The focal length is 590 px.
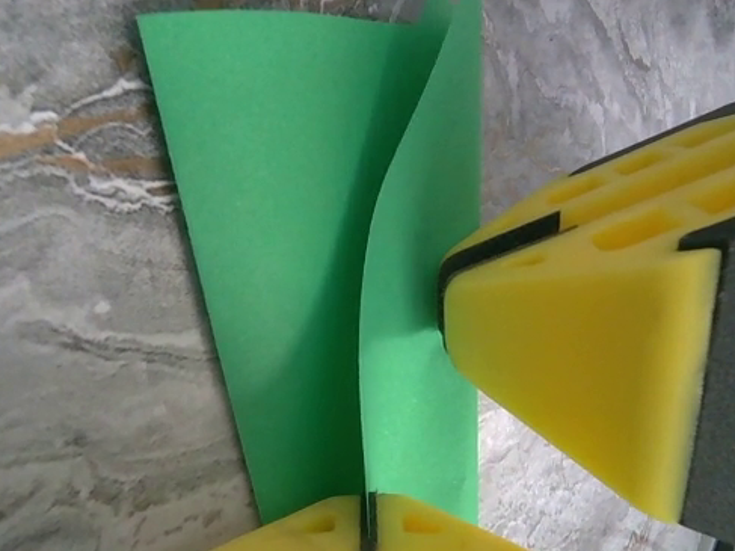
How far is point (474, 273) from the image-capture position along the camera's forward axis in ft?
0.289

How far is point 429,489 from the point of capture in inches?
4.22

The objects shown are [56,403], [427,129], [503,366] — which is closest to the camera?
[56,403]

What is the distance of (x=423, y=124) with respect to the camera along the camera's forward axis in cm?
10.3

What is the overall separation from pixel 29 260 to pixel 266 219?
30mm

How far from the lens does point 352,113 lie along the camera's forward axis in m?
0.093

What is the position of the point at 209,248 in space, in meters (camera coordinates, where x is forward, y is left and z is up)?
(0.076, 0.020, 0.003)

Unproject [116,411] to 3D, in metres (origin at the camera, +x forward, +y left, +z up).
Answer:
(0.068, 0.029, -0.016)

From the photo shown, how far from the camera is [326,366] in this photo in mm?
90

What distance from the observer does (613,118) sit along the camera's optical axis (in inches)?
8.03

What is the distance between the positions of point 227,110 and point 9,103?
25 millimetres

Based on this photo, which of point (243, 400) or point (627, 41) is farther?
point (627, 41)

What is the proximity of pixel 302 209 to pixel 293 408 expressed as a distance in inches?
1.14

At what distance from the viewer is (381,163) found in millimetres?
98

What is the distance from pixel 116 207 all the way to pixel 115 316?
0.013 meters

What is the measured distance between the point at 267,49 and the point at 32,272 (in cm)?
4.2

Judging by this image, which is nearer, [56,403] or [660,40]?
[56,403]

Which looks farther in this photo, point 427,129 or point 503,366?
point 427,129

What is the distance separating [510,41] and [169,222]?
10.5cm

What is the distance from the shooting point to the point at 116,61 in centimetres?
6.8

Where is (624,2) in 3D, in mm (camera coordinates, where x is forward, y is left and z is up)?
(211, -89, 95)

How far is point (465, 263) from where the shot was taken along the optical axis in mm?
100

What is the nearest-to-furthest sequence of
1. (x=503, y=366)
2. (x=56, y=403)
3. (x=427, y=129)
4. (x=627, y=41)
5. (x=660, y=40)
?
1. (x=56, y=403)
2. (x=503, y=366)
3. (x=427, y=129)
4. (x=627, y=41)
5. (x=660, y=40)
